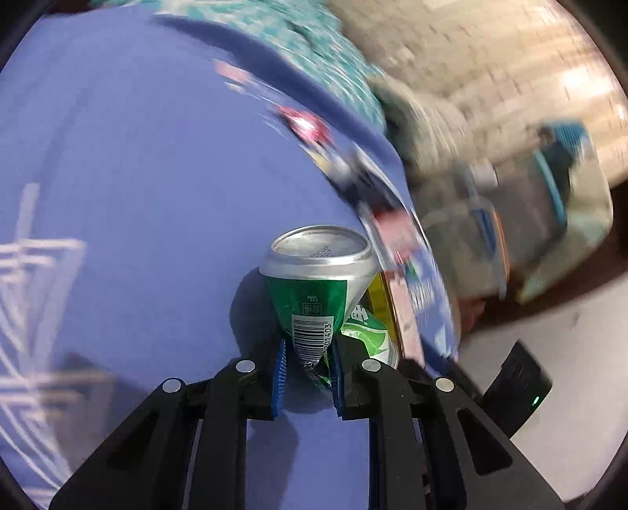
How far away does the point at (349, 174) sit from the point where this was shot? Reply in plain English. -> The distance between the lens and the point at (349, 174) is 25.9 cm.
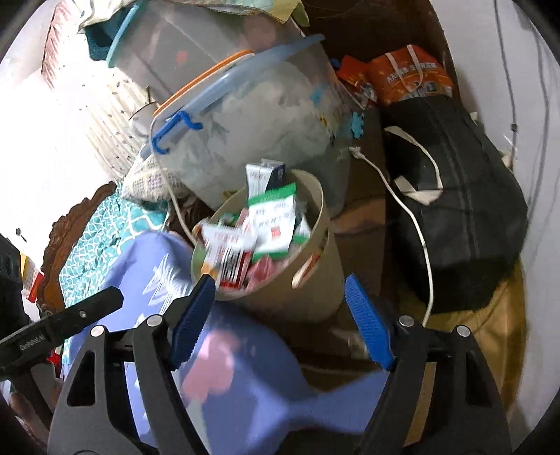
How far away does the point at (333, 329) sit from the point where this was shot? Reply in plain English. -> The distance between the lens and the point at (333, 329) is 34.9 cm.
